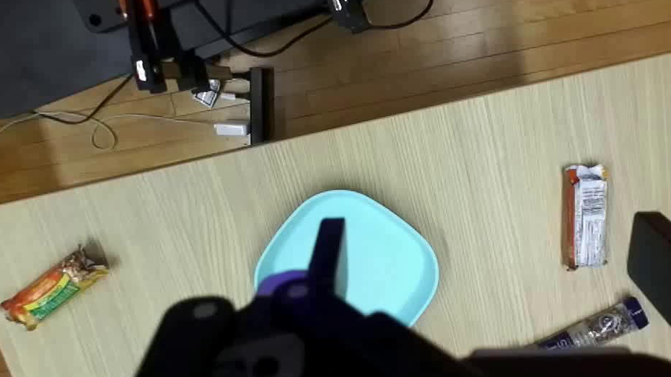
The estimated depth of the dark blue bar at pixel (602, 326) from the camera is 59.6 cm.
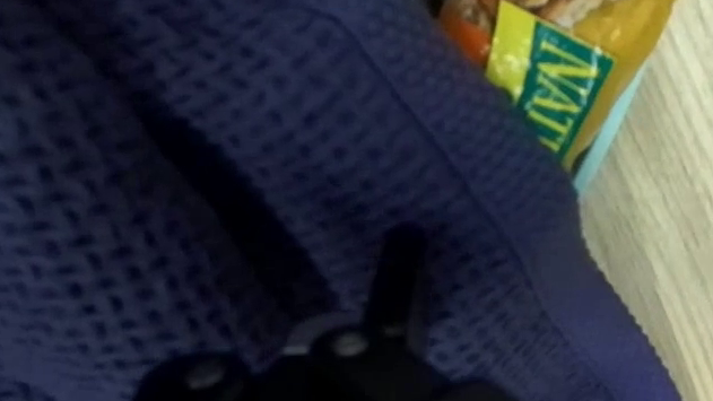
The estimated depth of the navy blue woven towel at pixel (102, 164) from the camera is 13.2 cm.
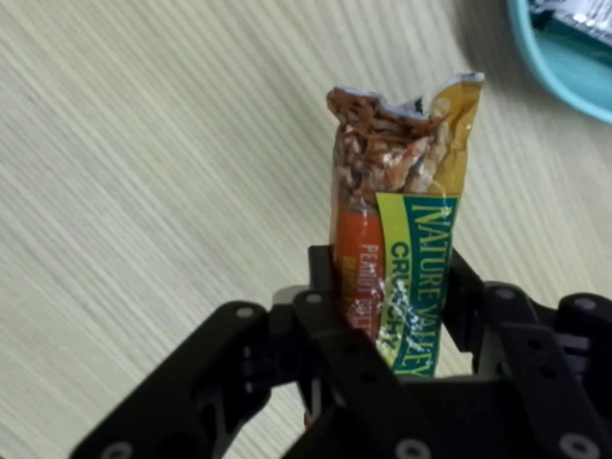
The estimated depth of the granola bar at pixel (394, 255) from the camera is 13.9 cm.
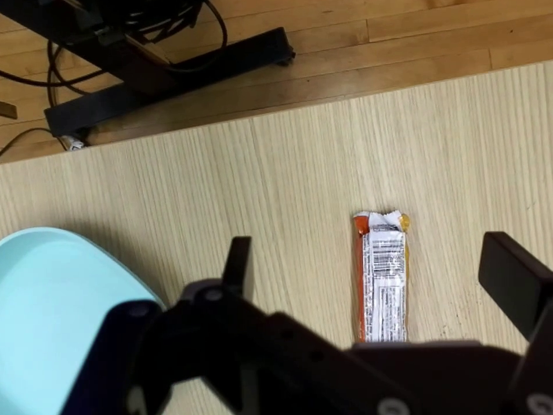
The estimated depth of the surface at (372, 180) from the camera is 36.5 cm.
